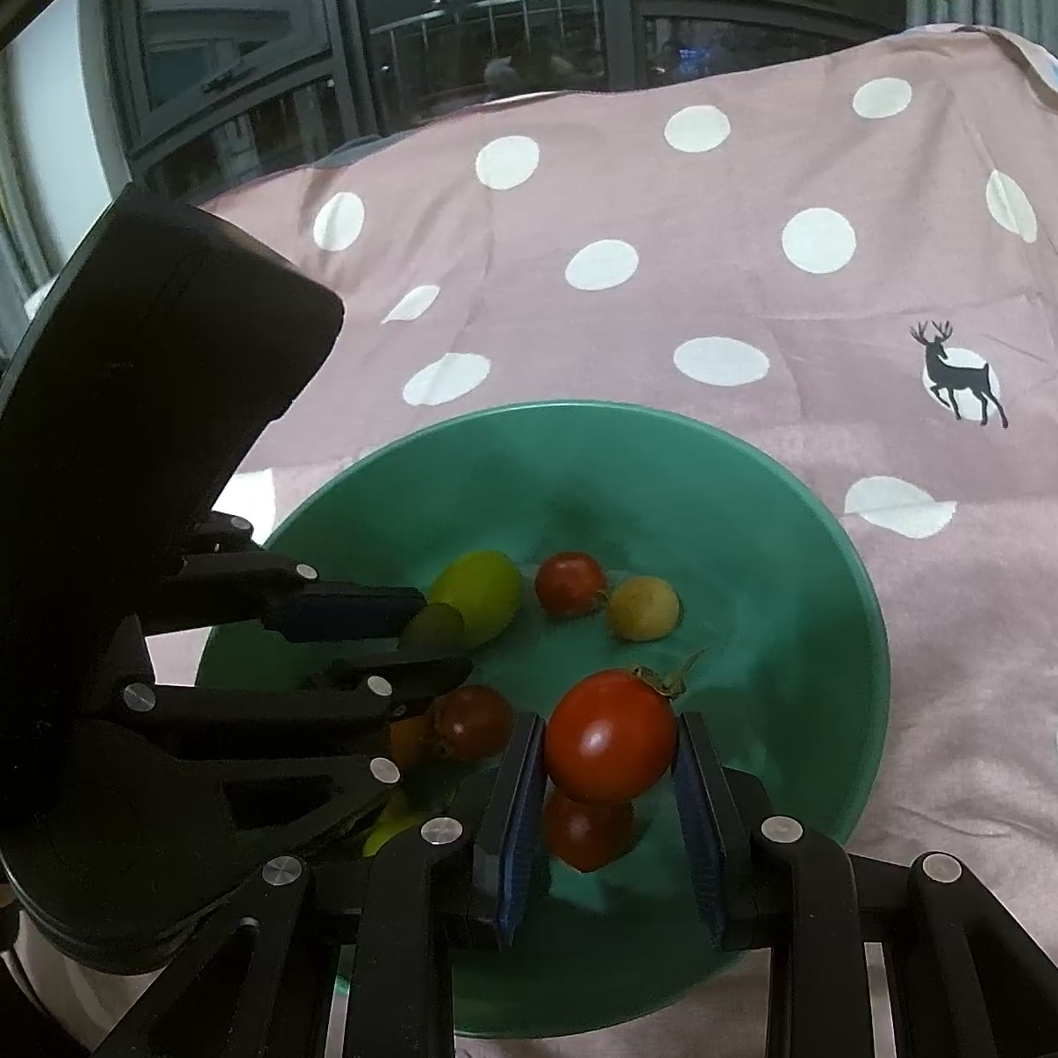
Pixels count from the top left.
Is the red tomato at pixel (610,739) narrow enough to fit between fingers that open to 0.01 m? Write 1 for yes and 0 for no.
0
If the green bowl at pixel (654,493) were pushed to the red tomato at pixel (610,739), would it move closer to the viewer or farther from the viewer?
closer
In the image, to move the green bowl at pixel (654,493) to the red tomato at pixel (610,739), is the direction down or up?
down
